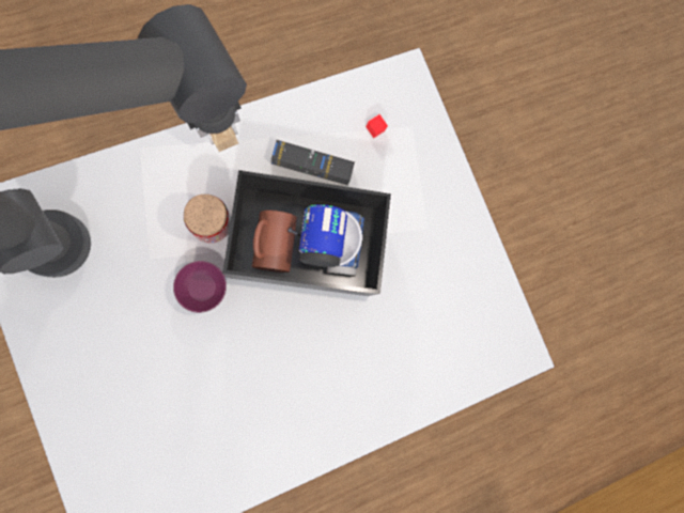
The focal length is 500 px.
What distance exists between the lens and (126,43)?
0.58m

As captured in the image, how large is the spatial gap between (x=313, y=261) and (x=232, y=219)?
0.17 metres

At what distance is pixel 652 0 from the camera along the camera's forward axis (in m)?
2.33

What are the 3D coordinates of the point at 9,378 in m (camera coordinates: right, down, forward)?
(-1.183, 0.435, 1.776)

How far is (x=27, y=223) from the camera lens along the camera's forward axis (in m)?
0.79

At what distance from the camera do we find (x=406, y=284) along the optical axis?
1092mm

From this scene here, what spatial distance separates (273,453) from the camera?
39.86 inches

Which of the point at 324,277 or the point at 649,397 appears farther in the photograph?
the point at 649,397

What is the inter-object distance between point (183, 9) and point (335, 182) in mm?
523

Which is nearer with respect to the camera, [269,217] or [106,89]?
[106,89]

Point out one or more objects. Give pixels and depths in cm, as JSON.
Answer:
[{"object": "jar", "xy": [206, 218], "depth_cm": 95.4}, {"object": "bowl", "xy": [199, 286], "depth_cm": 102.8}, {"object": "box", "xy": [312, 162], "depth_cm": 105.6}]

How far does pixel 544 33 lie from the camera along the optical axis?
7.326ft

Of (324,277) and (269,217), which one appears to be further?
(324,277)

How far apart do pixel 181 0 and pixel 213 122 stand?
155.3cm

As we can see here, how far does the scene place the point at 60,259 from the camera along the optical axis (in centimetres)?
96.9

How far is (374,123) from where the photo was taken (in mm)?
1091

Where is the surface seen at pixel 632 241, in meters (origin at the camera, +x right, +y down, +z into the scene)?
(1.260, -0.067, 2.169)

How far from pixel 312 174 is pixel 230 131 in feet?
0.72
